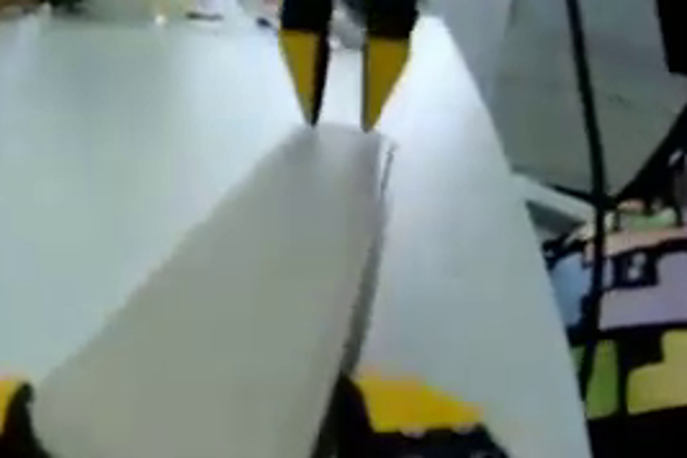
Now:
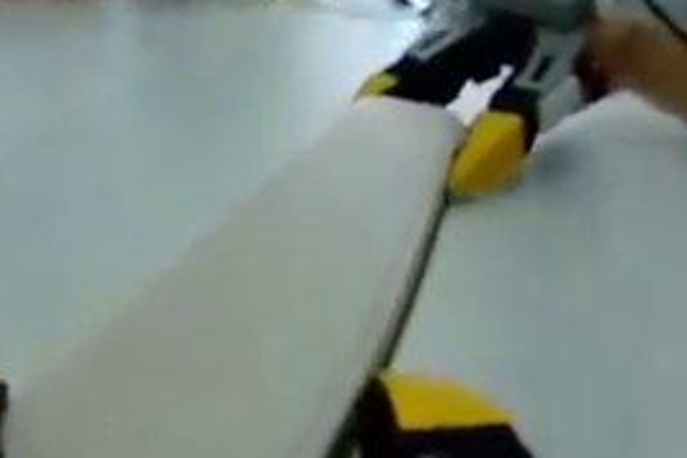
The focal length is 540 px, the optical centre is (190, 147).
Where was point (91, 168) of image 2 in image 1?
out of view
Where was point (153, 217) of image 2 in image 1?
out of view
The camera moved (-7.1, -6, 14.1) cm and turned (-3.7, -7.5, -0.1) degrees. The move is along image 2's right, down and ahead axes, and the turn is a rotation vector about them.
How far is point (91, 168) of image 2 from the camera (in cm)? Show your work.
In image 1: out of view, so can't triangulate
Depth by eye ~ 25.5 cm
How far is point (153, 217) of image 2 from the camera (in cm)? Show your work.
In image 1: out of view, so can't triangulate
Depth by eye ~ 21.3 cm
